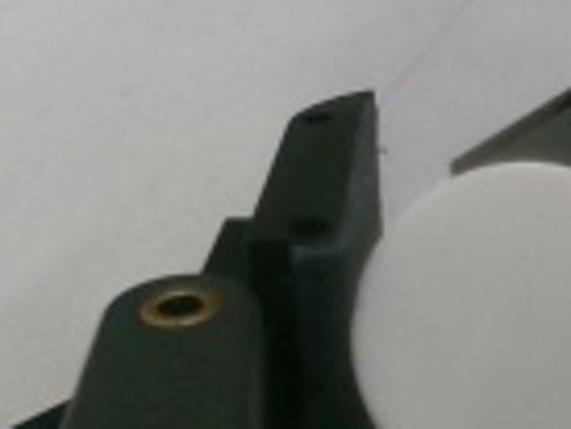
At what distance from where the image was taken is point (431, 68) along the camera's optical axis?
0.30m

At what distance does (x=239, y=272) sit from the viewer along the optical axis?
0.09 metres

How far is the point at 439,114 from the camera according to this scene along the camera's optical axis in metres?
0.28

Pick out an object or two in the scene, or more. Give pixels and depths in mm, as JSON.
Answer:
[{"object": "round white cap", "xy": [527, 339], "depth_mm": 80}]

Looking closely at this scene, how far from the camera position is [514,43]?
0.32m

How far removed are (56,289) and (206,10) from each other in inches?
4.77

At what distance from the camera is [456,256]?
0.08m

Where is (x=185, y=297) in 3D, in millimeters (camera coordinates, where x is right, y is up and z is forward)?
(-8, -7, 83)

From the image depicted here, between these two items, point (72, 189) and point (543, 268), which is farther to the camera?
point (72, 189)

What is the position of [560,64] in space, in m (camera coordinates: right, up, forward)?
(0.098, 0.053, 0.312)

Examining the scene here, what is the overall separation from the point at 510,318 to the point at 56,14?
0.773ft

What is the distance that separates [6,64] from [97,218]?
0.208ft

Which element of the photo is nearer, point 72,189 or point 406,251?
point 406,251

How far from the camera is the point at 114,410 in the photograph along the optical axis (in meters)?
0.07

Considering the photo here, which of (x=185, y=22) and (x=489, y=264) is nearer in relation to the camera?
(x=489, y=264)

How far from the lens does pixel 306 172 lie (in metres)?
0.10

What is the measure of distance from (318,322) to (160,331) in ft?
0.05

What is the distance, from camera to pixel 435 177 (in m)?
0.26
